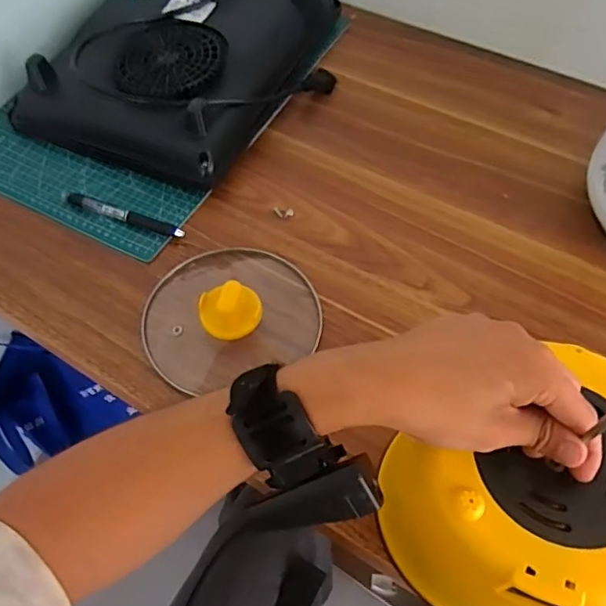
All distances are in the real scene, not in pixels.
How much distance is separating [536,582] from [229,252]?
386mm

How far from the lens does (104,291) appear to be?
51.2 centimetres

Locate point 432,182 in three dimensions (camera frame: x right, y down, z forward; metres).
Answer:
(0.136, -0.126, 0.613)

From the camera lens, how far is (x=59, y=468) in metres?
0.274

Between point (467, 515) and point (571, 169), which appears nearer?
point (467, 515)

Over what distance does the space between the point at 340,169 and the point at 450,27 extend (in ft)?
0.996

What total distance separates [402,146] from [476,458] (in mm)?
427

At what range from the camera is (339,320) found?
0.497m

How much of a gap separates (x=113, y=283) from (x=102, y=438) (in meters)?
0.266

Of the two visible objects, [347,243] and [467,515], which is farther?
[347,243]

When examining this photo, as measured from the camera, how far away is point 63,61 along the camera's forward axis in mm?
621

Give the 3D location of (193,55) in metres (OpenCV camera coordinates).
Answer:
(-0.123, -0.269, 0.623)

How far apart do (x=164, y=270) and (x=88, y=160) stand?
0.186 meters

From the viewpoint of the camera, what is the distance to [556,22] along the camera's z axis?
725mm

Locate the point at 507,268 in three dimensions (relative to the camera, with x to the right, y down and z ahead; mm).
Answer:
(194, -30, 543)

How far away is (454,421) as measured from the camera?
0.268m

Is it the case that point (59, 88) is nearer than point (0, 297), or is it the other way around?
point (0, 297)

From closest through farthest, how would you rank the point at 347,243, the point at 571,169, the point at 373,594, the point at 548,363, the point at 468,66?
the point at 548,363 < the point at 347,243 < the point at 571,169 < the point at 468,66 < the point at 373,594

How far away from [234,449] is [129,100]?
0.468 m

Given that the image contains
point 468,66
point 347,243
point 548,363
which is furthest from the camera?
point 468,66

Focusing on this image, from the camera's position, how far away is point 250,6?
0.665 metres

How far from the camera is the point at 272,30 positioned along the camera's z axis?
0.640m

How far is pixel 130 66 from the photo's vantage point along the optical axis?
610mm
